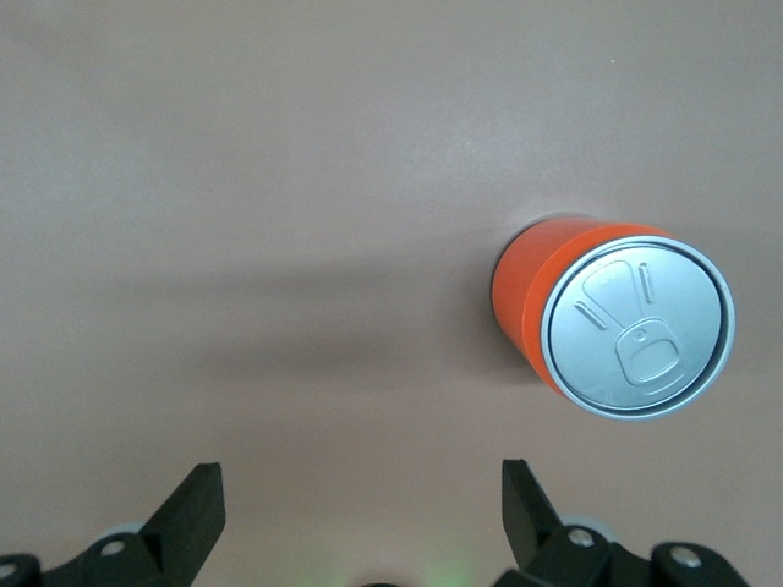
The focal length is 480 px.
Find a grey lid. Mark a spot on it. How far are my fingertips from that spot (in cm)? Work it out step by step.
Where the fingertips would meet: pixel (363, 467), depth ≈ 16.4 cm
Grey lid: pixel (638, 327), depth ≈ 40.4 cm
Ahead = object depth - fingertip depth = 40.4 - 16.4 = 24.0 cm
Right of the fingertips ≈ 22.0 cm
Down from the fingertips ≈ -3.2 cm
Total distance = √(ahead² + right² + down²) = √(24.0² + 22.0² + (-3.2)²) = 32.7 cm
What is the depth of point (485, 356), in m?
0.628
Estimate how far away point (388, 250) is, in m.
0.606
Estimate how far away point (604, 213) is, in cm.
58.6
